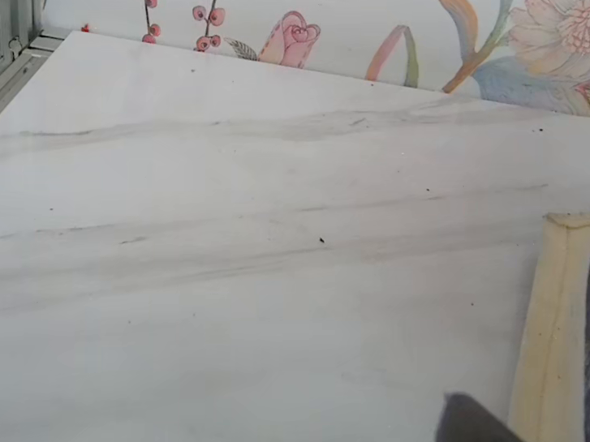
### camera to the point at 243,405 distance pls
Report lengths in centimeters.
Around 24.7 centimeters.

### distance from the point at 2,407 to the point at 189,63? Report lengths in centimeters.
Around 33.0 centimeters.

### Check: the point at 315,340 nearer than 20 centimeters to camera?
No.

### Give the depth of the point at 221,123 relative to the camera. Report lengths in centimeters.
Around 40.8 centimeters.

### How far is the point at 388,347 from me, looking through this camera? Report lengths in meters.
Around 0.292 meters.

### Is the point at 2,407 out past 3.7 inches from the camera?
Yes.

